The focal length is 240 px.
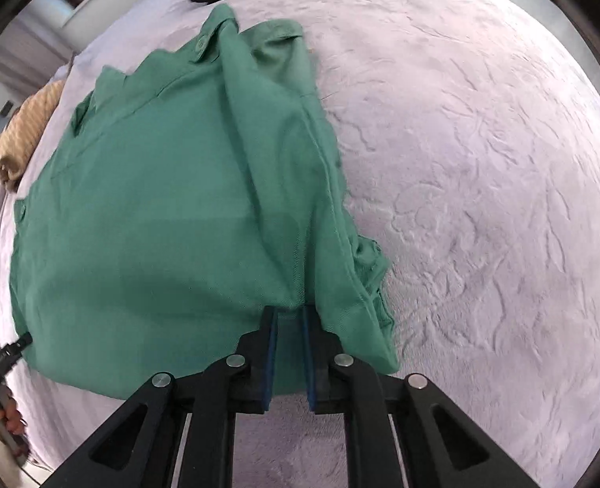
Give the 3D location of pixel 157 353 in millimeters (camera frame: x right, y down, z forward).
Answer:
(-86, 67, 118)

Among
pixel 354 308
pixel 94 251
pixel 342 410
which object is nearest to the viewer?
pixel 342 410

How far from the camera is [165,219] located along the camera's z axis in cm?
13.5

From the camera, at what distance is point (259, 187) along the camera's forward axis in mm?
131

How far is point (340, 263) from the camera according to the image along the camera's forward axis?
0.112 meters

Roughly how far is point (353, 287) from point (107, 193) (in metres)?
0.199

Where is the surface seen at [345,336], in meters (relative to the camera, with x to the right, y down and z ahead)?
(0.021, 0.042, 0.104)

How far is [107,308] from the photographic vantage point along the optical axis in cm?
13.1

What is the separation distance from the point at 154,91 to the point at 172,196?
0.141m

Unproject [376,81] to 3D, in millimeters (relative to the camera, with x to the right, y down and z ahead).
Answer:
(67, -139, 167)

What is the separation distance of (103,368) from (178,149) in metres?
0.176

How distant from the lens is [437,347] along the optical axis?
10.9cm

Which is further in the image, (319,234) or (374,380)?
(319,234)

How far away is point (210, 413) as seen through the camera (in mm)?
53

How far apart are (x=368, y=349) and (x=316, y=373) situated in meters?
0.039

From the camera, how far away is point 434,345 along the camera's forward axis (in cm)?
11.0

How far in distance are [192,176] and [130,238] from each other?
6.1cm

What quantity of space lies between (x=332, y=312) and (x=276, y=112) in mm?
123

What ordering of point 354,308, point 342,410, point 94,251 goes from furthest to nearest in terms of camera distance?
point 94,251 > point 354,308 > point 342,410

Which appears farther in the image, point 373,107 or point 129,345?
point 373,107

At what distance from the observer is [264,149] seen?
0.134 metres

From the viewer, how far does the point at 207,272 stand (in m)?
0.125

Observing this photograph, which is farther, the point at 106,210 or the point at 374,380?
the point at 106,210
